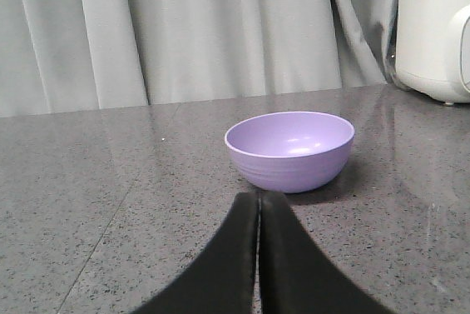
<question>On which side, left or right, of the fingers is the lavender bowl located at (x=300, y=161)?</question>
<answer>right</answer>
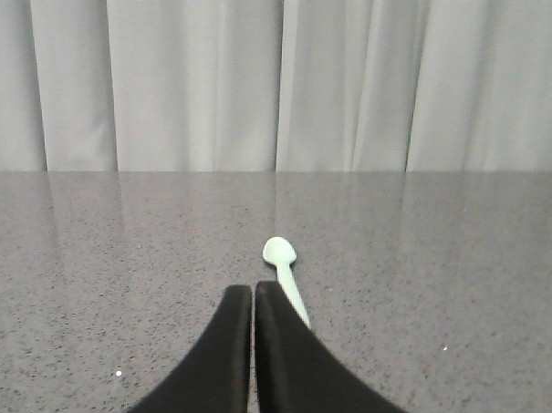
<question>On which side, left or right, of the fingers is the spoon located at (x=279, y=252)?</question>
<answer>right</answer>
